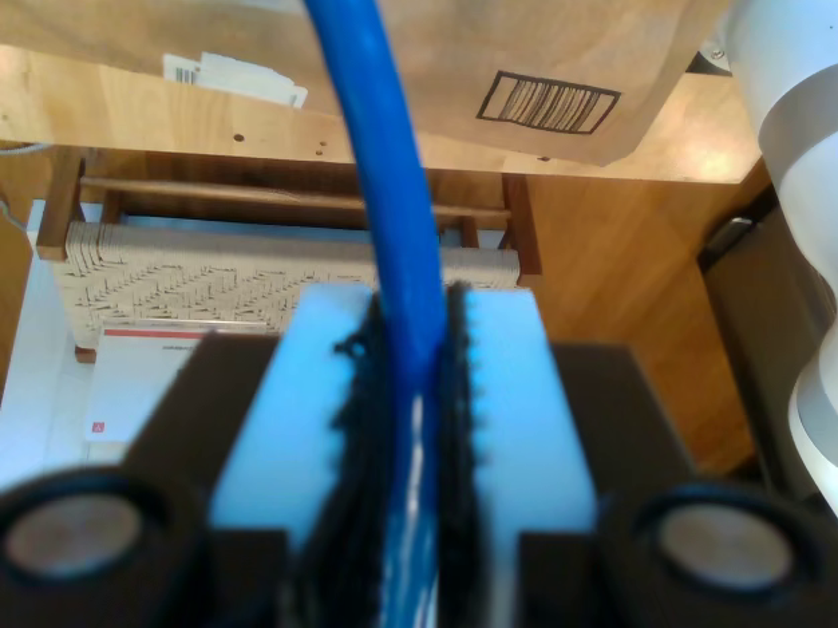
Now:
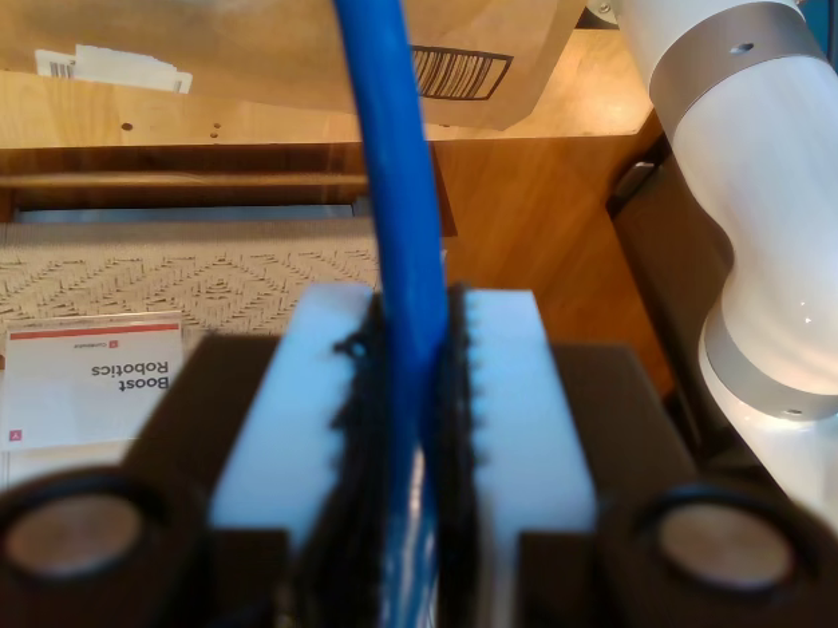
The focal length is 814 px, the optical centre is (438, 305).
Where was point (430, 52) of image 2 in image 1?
[538, 83]
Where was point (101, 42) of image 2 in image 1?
[225, 51]
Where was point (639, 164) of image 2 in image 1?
[736, 219]
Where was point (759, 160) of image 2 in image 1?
out of view
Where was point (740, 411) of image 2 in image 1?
[831, 477]
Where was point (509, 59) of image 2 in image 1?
[617, 95]
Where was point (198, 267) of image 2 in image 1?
[287, 282]
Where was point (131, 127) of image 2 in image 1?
[243, 139]
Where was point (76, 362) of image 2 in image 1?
[163, 362]
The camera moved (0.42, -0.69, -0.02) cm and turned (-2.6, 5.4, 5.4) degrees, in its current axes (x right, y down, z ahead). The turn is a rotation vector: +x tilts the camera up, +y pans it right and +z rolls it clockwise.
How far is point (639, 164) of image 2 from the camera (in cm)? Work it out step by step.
In image 1: (736, 219)
Lens distortion: small
Corrected for the turn = (736, 219) rotated by (2.6, -5.4, -5.4) degrees = (643, 161)
Disparity in x = 643 - 639 = 4 px, too small to triangulate
Depth by eye ~ 183.9 cm
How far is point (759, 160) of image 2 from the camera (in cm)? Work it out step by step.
In image 1: out of view, so can't triangulate
Depth by eye ~ 42.2 cm
